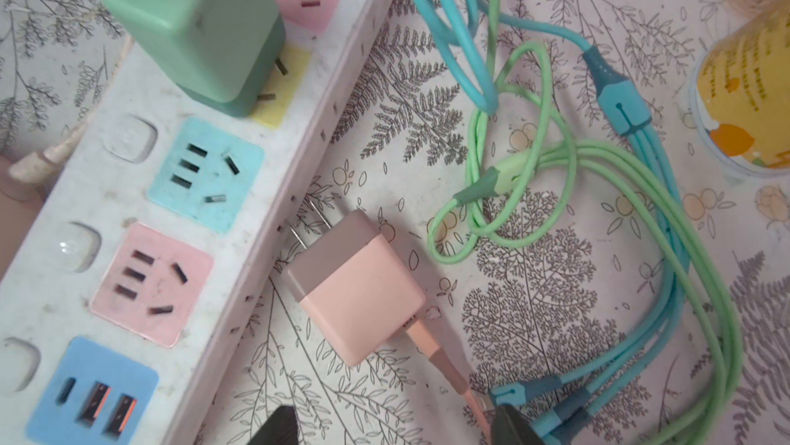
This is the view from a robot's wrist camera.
Assuming grippers parked at each side edge of the image and the closer one picks things up, will the right gripper pick up the pink socket @ (155, 279)?
Answer:
no
From the camera's view, is it untrue that the pink adapter @ (354, 287) is not to the right of the pink socket @ (155, 279)?
Answer:
yes
